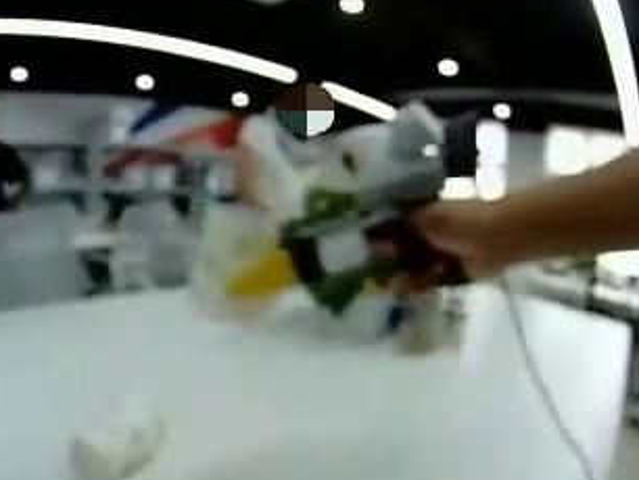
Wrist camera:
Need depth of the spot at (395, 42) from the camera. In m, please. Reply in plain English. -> Maybe 4.38 metres.
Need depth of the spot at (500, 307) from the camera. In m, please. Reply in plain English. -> Maybe 1.53 metres.
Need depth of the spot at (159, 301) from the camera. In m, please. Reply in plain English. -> Maybe 1.11 metres.
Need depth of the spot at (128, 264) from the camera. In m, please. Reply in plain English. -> Maybe 2.64 metres.
